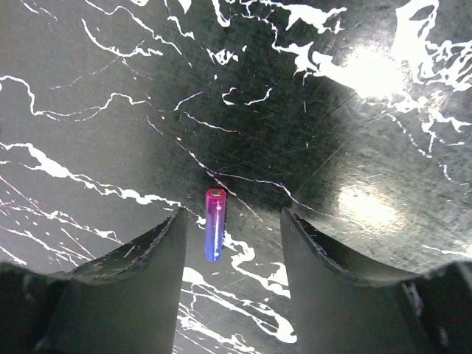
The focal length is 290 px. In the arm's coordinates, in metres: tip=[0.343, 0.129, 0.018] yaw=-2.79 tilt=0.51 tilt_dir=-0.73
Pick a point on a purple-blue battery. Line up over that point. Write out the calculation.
Purple-blue battery: at (214, 225)
Spot straight below the gripper: (240, 208)
Error right in the image ≈ -0.011 m
Error up in the image ≈ -0.008 m
Image right, in the arm's axes = (cos(yaw), sin(yaw)) = (cos(-2.79), sin(-2.79)) = (-0.939, -0.344)
Image up, in the arm's axes = (-sin(yaw), cos(yaw)) = (0.344, -0.939)
Move = error right × image right + error up × image up = -0.011 × (-0.939, -0.344) + (-0.008) × (0.344, -0.939) = (0.008, 0.011) m
Goal = tip + move = (0.343, 0.129) + (0.008, 0.011) = (0.351, 0.140) m
Distance to move = √(0.008² + 0.011²) = 0.014 m
Already lined up (within 0.02 m)? 0.014 < 0.02, so yes
